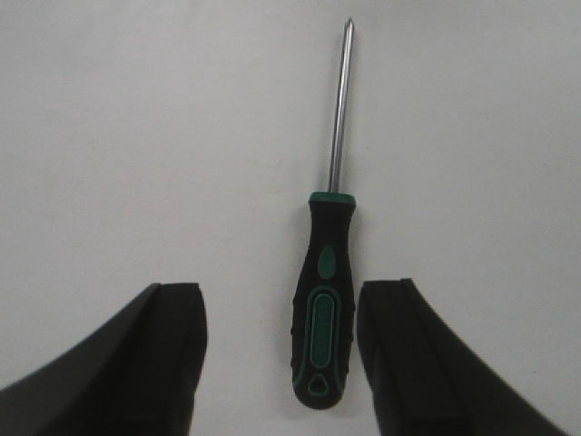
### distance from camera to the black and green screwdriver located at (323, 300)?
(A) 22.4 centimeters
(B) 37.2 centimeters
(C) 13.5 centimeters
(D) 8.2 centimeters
A

